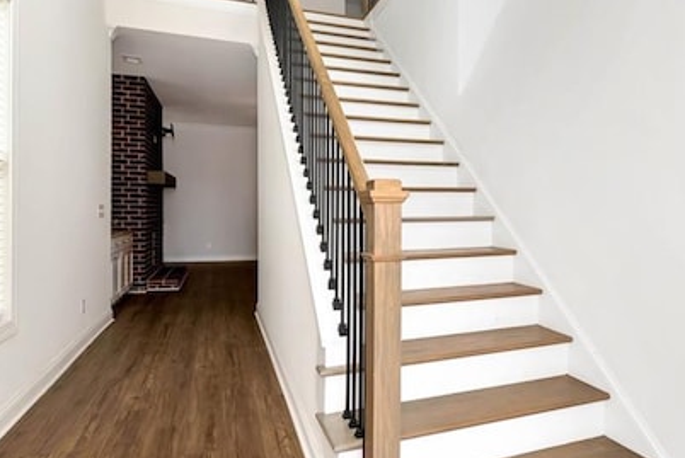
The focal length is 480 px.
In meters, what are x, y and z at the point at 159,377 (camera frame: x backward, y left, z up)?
(-3.20, 1.11, -0.91)

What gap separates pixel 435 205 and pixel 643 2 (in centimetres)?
156

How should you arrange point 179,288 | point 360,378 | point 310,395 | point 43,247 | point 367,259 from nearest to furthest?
point 367,259, point 360,378, point 310,395, point 43,247, point 179,288

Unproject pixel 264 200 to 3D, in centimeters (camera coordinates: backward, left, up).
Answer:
(-380, 58, 24)

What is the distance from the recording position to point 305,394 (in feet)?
7.31

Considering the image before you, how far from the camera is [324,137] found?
2.24 metres

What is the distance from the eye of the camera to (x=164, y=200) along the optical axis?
8810 mm

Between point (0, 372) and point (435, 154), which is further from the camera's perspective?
point (435, 154)

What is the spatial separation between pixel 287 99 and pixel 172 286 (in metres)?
3.76

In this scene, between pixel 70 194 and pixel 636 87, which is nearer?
pixel 636 87

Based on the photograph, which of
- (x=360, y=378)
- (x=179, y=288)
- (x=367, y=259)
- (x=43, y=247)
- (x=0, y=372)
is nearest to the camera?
(x=367, y=259)

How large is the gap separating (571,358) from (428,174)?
149cm

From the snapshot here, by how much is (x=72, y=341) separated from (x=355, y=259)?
8.61ft

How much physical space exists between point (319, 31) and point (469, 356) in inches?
147

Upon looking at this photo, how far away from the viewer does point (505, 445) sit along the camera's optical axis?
1809 mm

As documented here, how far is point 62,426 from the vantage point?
2.59m

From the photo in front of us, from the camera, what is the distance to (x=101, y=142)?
4100 mm

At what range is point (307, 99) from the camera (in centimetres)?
250

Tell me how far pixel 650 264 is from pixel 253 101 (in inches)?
237

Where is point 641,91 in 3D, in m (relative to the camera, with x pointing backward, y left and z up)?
(-1.71, -1.17, 0.54)

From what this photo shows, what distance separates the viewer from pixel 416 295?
2275 mm

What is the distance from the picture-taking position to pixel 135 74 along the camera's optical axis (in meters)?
5.60

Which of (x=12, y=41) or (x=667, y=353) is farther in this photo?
(x=12, y=41)
